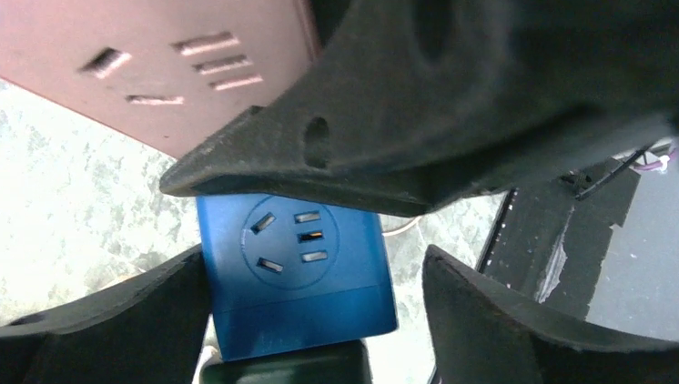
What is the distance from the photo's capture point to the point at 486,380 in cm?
8.0

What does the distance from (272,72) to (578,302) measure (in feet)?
1.410

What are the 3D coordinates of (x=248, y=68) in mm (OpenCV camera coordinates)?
(-14, -19, 61)

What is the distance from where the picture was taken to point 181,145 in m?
0.094

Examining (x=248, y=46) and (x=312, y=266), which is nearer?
(x=248, y=46)

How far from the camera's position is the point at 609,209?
414 mm

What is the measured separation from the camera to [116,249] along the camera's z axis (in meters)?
0.332

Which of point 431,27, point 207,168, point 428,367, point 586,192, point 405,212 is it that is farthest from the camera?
point 586,192

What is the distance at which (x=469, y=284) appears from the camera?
9.9 centimetres

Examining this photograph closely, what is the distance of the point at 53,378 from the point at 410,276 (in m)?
0.333

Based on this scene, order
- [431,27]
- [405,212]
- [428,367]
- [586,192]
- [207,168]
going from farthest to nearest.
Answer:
[586,192] → [428,367] → [405,212] → [207,168] → [431,27]

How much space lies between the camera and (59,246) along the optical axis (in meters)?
0.326

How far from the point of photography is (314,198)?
0.355ft

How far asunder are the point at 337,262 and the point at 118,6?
91 millimetres

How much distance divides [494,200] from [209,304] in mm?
337

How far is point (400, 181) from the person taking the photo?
0.291ft

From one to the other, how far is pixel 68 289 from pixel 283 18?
36.4cm

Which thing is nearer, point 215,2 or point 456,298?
point 215,2

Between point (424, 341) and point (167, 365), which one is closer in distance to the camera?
point (167, 365)

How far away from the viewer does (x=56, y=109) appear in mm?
346

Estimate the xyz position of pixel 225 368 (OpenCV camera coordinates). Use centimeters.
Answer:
(-3.6, 5.5, 12.0)

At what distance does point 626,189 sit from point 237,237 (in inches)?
17.94

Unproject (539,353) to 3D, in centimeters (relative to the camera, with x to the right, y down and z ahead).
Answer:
(3.1, 2.5, 6.0)
